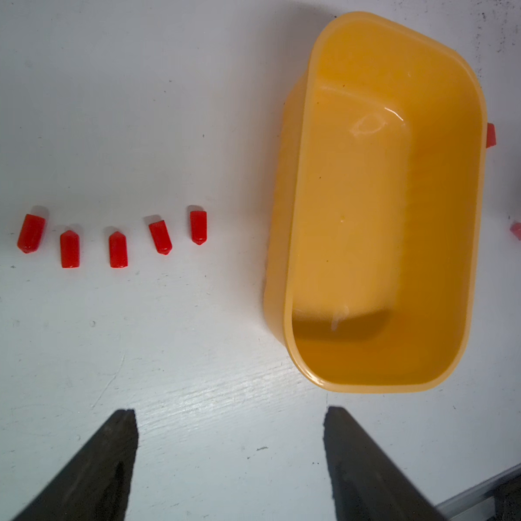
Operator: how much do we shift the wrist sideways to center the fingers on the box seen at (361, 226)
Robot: right by 12.0 centimetres
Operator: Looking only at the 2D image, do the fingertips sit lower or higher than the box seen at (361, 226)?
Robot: lower
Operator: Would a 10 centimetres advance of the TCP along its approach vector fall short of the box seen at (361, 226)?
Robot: yes
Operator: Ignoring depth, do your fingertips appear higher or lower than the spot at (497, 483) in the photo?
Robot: higher
